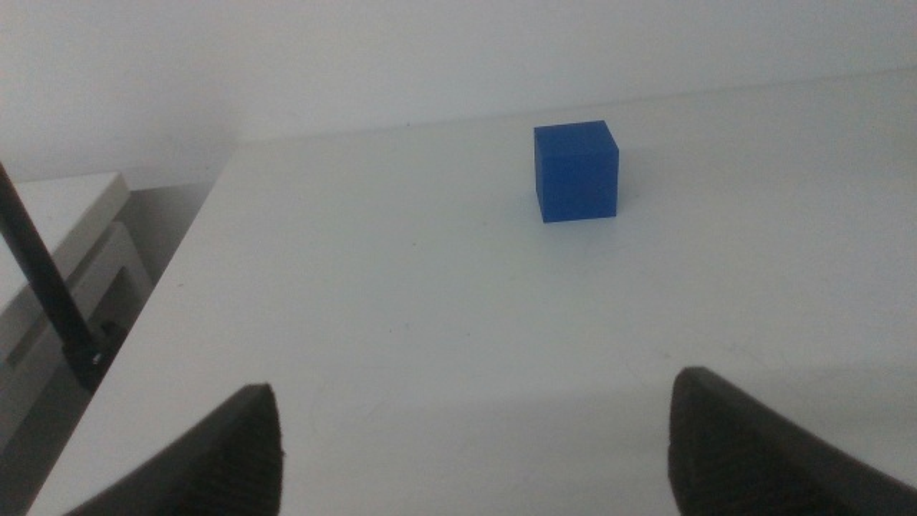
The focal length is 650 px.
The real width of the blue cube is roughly 5.1 cm.
